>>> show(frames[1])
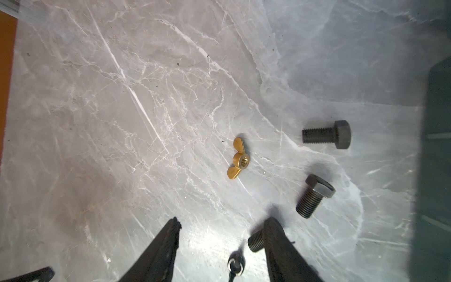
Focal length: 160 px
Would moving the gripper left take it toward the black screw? no
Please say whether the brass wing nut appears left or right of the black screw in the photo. left
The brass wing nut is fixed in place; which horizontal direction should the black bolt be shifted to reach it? left
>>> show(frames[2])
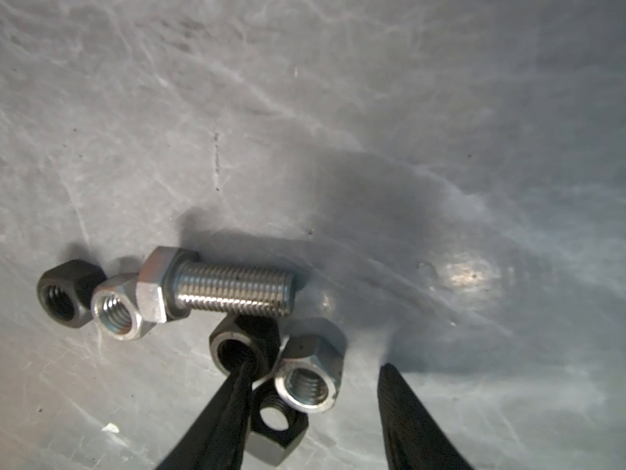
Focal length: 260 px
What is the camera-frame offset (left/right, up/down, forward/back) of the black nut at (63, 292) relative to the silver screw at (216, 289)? left: 3.0in; down: 0.3in; forward: 1.1in
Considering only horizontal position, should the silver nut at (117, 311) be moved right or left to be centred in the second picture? right
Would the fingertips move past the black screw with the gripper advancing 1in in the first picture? no
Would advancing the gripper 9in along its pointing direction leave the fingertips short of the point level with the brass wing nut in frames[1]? no
